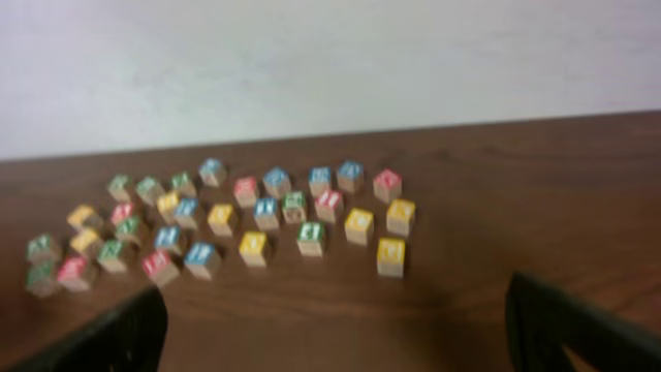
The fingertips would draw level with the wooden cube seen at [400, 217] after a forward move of thirty centimetres.
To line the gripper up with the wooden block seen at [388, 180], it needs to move eight centimetres to the right.
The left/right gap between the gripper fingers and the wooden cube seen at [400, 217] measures nine centimetres to the right.
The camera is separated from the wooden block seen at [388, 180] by forty-seven centimetres.
